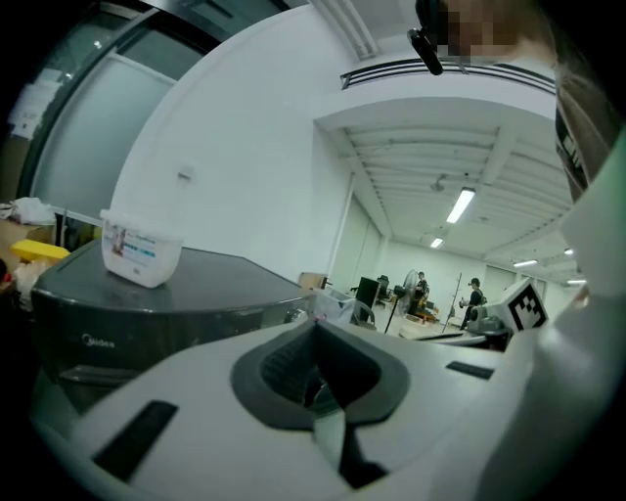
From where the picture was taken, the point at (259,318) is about 26 centimeters away.
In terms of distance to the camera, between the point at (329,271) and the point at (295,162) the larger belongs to the point at (329,271).
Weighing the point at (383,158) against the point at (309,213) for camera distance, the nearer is the point at (309,213).
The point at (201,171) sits 72 centimeters from the camera.
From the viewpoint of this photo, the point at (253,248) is 116 centimeters away.
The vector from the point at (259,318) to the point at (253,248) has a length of 99 centimeters.
